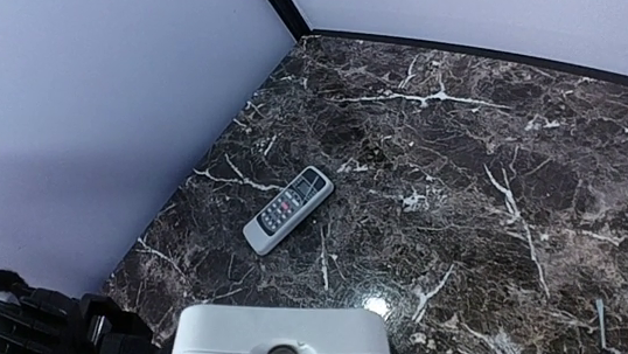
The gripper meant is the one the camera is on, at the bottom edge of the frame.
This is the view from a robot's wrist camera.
Robot self-check: advance 0.3 m in gripper direction; still short of the long white remote control at (305, 193)? (yes/no) -> yes
How far do I need to slide sideways to line up with the long white remote control at (305, 193)? Reply in plain English. -> Roughly 0.034 m right for the long white remote control at (305, 193).
